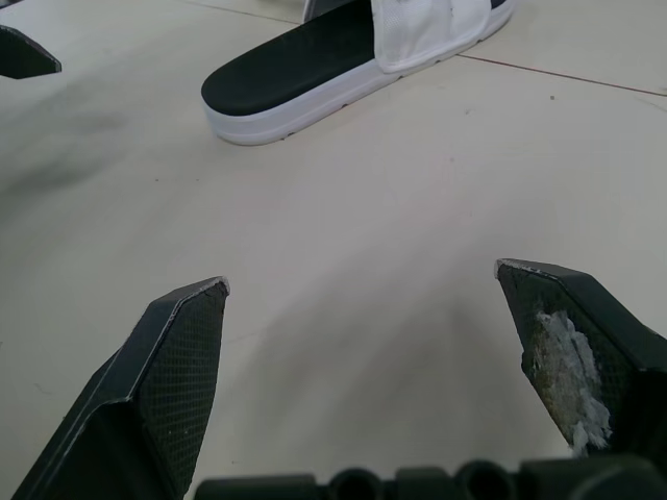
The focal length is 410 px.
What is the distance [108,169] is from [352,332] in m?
0.19

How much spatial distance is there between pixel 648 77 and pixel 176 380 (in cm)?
24.2

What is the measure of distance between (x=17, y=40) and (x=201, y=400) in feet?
0.78

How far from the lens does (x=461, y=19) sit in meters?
0.22

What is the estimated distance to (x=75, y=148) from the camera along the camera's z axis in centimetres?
26.1

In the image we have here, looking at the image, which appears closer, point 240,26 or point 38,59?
point 38,59

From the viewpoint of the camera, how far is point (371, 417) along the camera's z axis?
0.12 meters

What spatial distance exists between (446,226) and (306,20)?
7.53 inches

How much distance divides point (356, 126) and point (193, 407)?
173 mm

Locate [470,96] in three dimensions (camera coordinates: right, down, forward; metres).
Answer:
(0.071, -0.082, 0.210)

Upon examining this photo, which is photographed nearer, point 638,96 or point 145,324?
point 145,324

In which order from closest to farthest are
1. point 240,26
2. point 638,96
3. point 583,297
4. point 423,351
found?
1. point 583,297
2. point 423,351
3. point 638,96
4. point 240,26

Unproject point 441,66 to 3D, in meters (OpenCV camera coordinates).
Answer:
(0.061, -0.108, 0.232)

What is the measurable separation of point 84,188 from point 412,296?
20.0cm

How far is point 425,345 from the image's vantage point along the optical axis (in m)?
0.13

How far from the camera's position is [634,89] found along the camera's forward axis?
0.625ft

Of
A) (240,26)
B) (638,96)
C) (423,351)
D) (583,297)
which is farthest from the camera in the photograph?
(240,26)

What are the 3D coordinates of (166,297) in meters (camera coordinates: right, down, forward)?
(-0.034, 0.009, 0.081)

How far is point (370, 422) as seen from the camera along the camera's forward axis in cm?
12.2

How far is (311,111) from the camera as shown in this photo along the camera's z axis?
0.22 meters

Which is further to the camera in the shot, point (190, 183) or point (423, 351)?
point (190, 183)

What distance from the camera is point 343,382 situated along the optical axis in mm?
131

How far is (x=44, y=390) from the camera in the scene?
15.5cm
